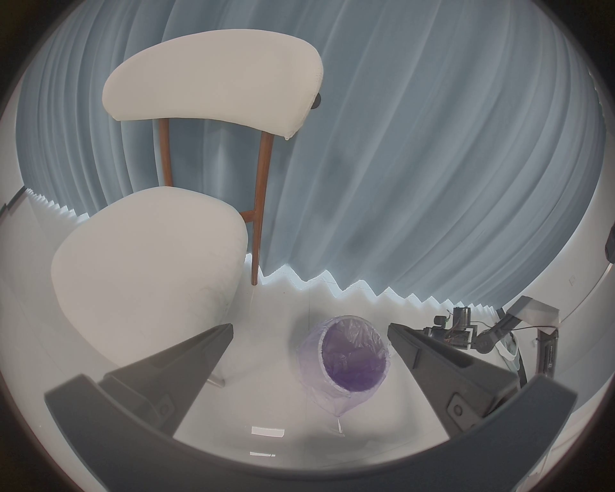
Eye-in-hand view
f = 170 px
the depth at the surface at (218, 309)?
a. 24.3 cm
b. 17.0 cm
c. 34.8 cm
a. 24.3 cm
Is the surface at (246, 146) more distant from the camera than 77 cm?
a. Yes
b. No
b. No
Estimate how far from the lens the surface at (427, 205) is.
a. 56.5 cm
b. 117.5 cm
a. 56.5 cm
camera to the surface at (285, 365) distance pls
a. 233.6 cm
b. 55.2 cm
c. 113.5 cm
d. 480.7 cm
b. 55.2 cm
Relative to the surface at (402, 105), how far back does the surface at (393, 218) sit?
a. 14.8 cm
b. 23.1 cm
b. 23.1 cm
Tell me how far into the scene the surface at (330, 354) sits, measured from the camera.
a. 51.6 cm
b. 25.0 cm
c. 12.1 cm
a. 51.6 cm
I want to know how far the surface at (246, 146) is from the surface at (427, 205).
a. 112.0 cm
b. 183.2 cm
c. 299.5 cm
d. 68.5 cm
d. 68.5 cm
